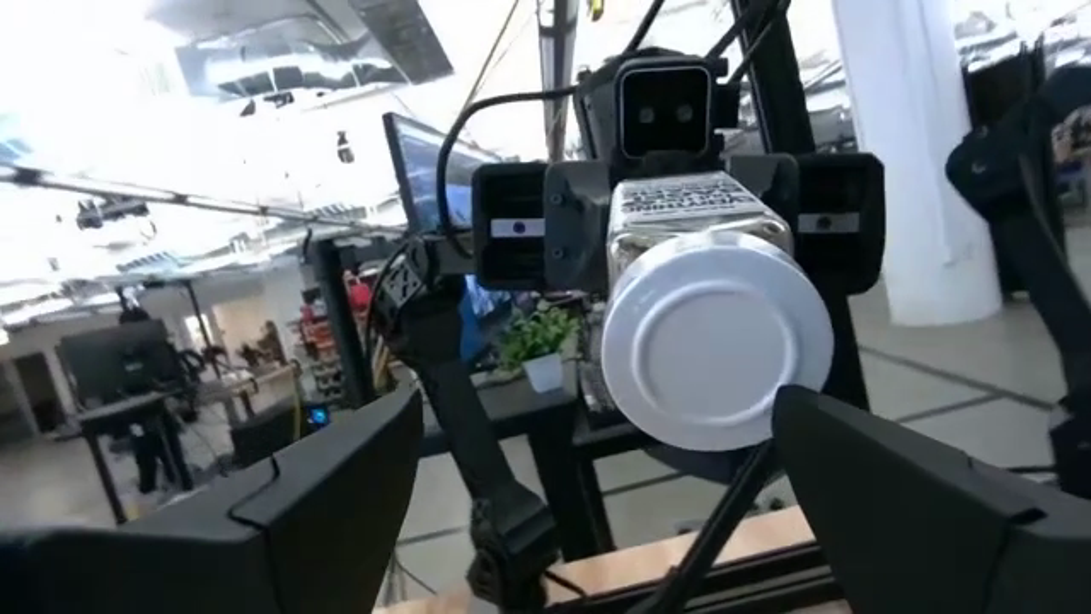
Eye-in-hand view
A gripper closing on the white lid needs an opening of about 4 cm.
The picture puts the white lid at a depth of 10 cm.
